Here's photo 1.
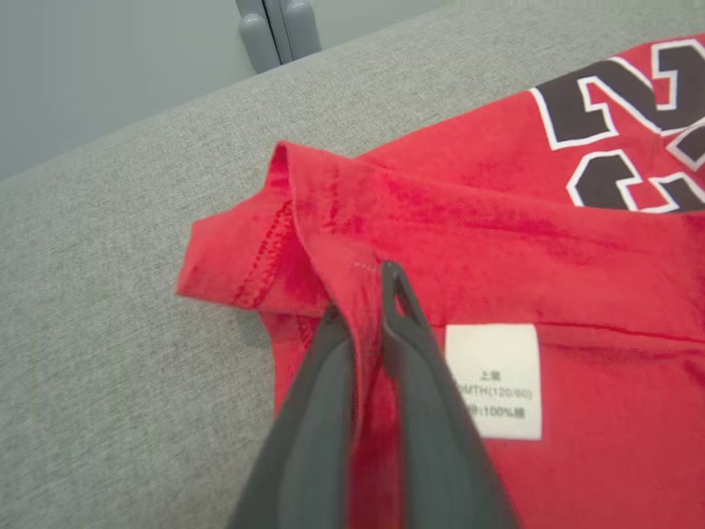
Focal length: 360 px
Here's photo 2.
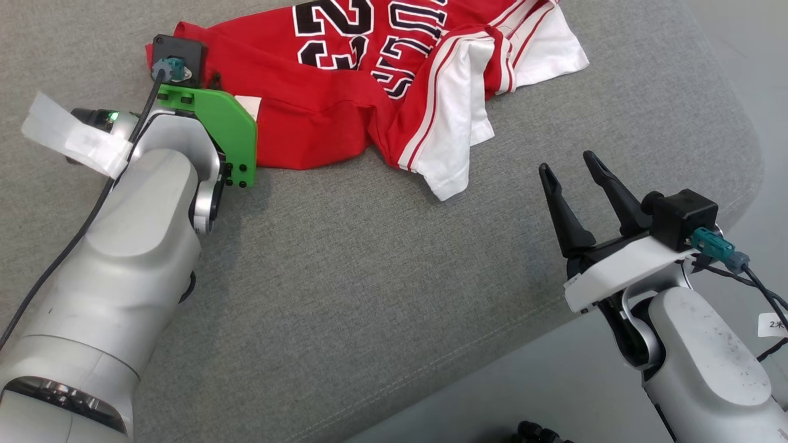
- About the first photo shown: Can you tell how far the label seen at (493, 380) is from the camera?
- Roughly 98 mm
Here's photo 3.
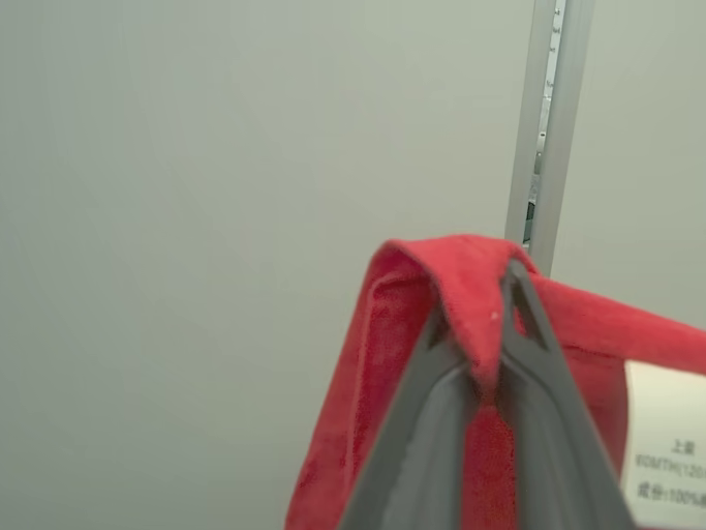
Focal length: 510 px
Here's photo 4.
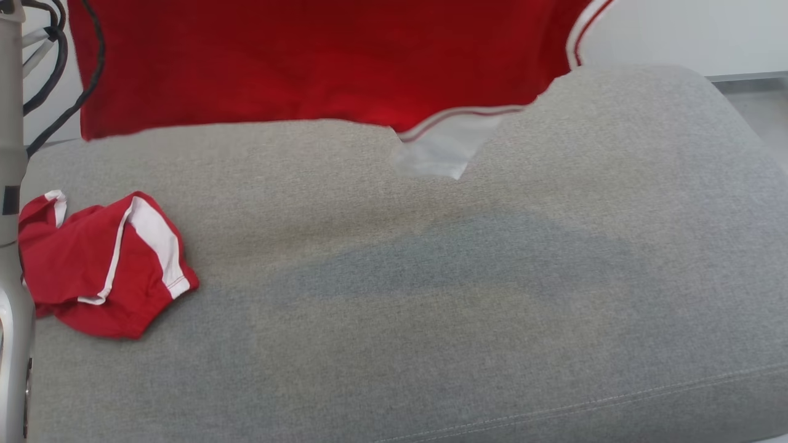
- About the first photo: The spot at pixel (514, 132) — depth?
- Roughly 135 mm
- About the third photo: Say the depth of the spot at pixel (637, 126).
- Roughly 715 mm
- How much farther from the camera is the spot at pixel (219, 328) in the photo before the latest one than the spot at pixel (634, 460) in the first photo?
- 593 mm
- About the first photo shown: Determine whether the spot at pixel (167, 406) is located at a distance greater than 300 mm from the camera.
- No
